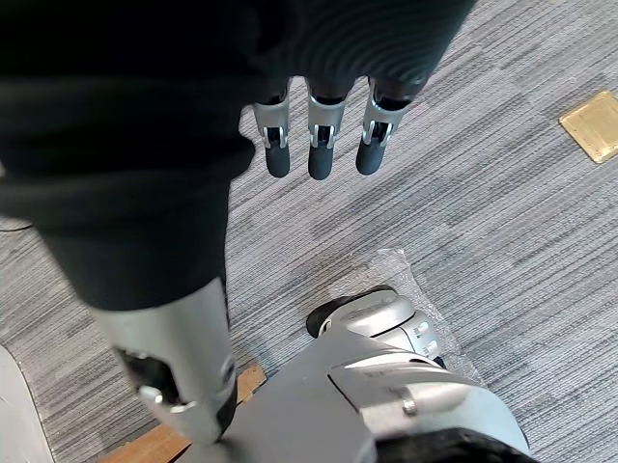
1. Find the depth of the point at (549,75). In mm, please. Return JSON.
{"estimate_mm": 587}
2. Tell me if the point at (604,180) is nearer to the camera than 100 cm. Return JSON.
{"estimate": true}
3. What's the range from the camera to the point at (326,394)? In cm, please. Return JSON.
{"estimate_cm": 16.1}
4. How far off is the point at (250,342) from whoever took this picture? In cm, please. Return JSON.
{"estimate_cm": 61.2}
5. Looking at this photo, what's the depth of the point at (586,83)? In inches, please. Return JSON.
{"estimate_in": 22.5}
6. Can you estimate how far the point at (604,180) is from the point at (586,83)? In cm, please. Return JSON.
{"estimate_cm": 20.6}
